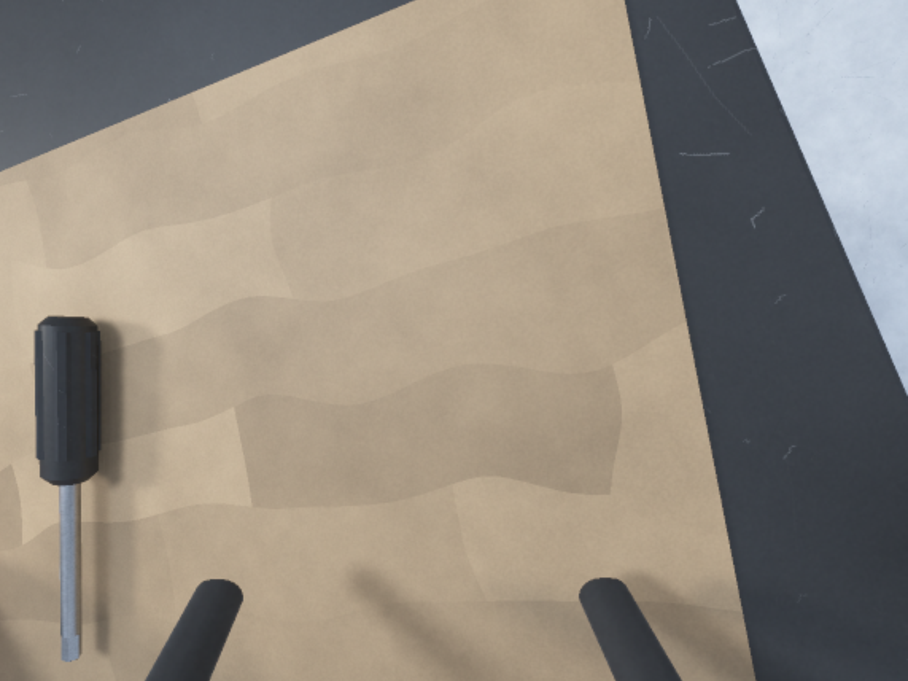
Estimate how far the screwdriver located at (69,444) sits to the left or right of the gripper tips. In inches, please.
Answer: 4.7 left
How far do I need to slide sideways to line up with the point at (376,626)? In inches, please.
Answer: 0.4 left
the point at (613,124) less than 2.9 in from the end effector fingertips
Answer: no
Is it an upward or downward move in the gripper's image to point at the screwdriver located at (69,444)?
Answer: up
gripper pushed 1.1 in where it points... still short of the screwdriver located at (69,444)?
Answer: yes
how far is the point at (376,626) in front of gripper along the direction its pointing
In inches, please. Leave out the unit.
Answer: 1.1
